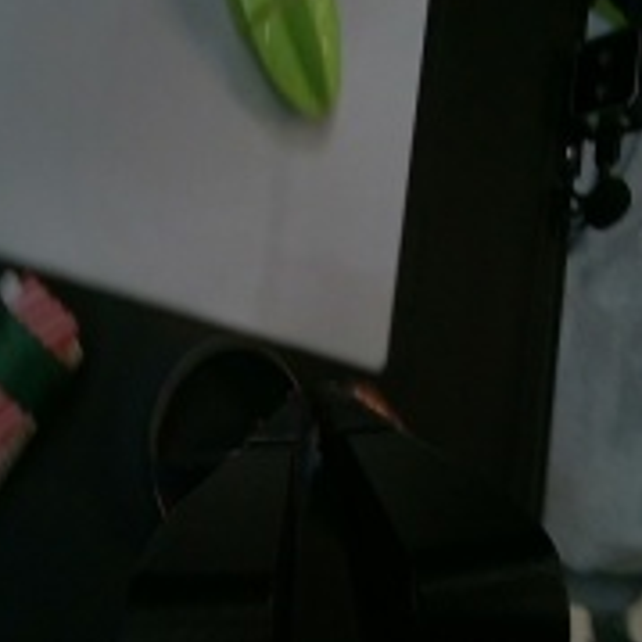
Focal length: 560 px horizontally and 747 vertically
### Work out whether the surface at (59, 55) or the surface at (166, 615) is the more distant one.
The surface at (59, 55)

